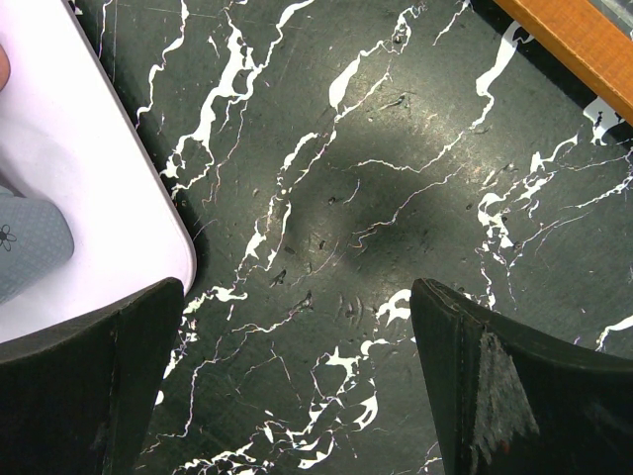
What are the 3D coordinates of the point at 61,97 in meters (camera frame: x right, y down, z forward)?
(-0.149, -0.084, 0.224)

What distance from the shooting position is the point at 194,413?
268 mm

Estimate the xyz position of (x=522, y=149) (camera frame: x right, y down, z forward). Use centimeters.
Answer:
(10.3, -4.6, 19.4)

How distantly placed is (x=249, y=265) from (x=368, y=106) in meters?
0.113

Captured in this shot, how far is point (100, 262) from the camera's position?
24.7 cm

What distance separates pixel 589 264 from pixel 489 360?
157 millimetres

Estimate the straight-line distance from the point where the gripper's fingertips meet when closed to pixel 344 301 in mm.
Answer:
86

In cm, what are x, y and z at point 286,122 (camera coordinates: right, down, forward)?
(-1.7, -6.4, 21.0)

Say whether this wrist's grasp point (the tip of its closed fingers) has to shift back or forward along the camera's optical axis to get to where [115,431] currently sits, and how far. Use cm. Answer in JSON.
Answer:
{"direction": "back", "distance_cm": 5.4}

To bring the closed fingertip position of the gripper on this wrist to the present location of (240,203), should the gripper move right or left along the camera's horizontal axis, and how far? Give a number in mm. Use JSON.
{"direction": "left", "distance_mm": 36}

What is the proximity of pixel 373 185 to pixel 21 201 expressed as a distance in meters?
0.200

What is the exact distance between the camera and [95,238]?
243mm

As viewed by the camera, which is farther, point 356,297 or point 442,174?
point 356,297

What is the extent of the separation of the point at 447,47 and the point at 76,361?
0.648 feet

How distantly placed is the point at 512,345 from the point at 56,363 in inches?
3.58

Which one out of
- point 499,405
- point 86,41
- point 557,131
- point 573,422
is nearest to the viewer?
point 573,422

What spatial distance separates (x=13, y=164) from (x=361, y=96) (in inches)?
8.57

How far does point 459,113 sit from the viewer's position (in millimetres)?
195

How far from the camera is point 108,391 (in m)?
0.092

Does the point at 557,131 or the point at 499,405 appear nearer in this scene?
the point at 499,405

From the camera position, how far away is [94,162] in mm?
230

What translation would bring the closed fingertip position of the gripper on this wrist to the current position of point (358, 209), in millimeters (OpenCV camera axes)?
(31, -34, 65)

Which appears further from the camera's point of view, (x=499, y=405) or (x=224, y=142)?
(x=224, y=142)

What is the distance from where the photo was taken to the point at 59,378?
0.074m

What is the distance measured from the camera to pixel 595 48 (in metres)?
0.157

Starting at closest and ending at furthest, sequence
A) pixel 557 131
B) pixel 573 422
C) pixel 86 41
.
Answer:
pixel 573 422 < pixel 557 131 < pixel 86 41

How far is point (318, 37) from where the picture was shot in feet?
0.645
